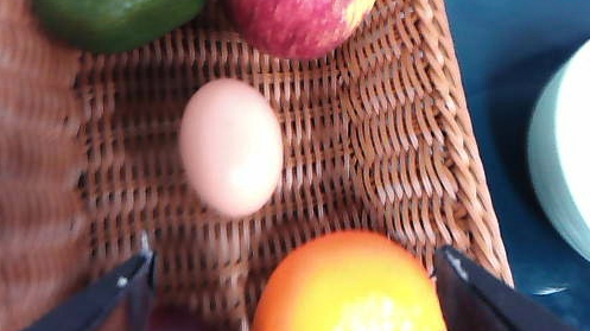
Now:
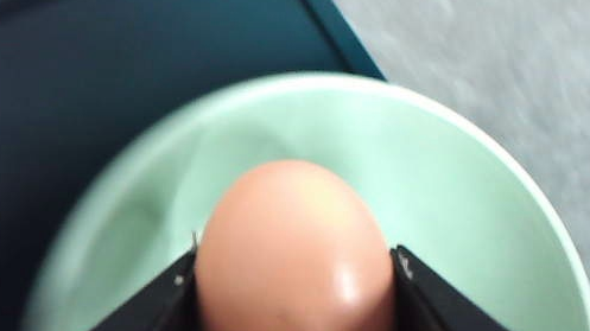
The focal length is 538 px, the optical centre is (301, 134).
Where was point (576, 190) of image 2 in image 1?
out of view
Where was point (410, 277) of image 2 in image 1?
on the gripper
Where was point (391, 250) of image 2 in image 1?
on the gripper
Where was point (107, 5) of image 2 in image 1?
out of view
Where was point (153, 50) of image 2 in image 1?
out of view
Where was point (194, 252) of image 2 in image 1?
on the gripper
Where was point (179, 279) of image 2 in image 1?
on the gripper
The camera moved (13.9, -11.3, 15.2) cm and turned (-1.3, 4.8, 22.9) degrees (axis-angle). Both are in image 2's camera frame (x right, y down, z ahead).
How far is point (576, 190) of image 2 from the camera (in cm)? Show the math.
In image 1: out of view, so can't triangulate
Estimated depth ≈ 23.2 cm
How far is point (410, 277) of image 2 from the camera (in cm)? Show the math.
In image 1: it moves with the camera, so can't triangulate
Estimated depth ≈ 10.9 cm
